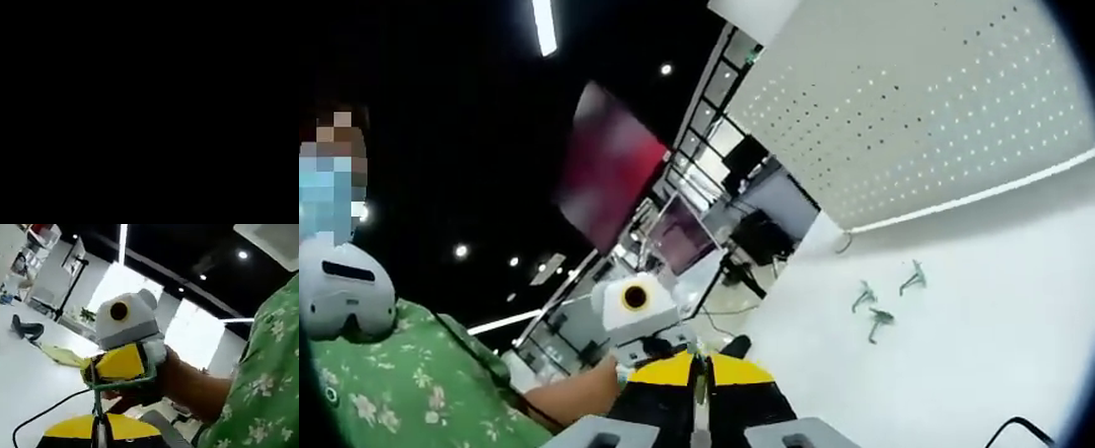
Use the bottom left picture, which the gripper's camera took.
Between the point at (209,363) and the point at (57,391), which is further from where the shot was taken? the point at (209,363)
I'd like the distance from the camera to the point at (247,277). about 3.77 m
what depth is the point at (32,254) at about 3.72 m
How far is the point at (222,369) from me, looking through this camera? about 5.80 m
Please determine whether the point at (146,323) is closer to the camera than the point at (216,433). no
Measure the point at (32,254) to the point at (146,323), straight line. about 4.52 m
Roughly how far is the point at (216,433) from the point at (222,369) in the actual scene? about 6.00 m
